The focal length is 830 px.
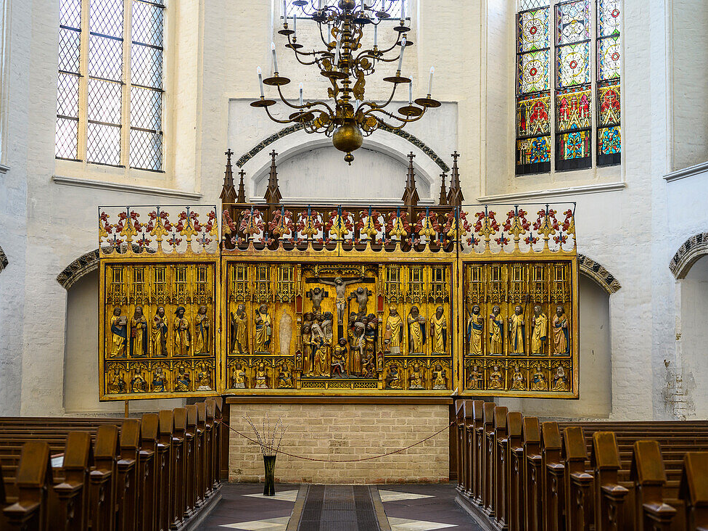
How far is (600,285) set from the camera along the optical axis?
49.7ft

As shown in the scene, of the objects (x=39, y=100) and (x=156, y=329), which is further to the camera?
(x=39, y=100)

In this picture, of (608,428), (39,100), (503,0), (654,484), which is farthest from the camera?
(503,0)

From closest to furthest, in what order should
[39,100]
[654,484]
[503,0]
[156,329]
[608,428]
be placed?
[654,484] → [608,428] → [156,329] → [39,100] → [503,0]

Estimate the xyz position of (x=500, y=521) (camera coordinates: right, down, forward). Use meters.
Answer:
(1.53, 2.67, 8.65)

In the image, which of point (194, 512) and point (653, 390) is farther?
point (653, 390)

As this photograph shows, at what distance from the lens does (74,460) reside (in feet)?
18.7

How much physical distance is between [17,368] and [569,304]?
885cm

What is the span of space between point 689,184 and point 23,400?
1150 centimetres

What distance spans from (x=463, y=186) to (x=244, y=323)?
6250 millimetres

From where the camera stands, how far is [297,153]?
55.8 ft

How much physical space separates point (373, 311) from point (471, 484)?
3121 millimetres

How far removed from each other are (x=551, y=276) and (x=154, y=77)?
9.18 meters

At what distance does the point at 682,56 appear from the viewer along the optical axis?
45.5 ft

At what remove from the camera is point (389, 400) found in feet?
39.8

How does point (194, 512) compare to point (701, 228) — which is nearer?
point (194, 512)

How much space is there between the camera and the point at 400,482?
1208 centimetres

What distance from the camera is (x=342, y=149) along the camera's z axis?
368 inches

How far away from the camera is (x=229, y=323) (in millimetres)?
12263

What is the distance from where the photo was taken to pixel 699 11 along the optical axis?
45.4ft

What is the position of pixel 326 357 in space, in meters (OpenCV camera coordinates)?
(-0.41, 1.36, 12.31)

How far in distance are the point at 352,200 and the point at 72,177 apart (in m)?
5.45

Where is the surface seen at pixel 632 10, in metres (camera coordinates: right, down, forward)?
(5.06, -4.63, 15.01)
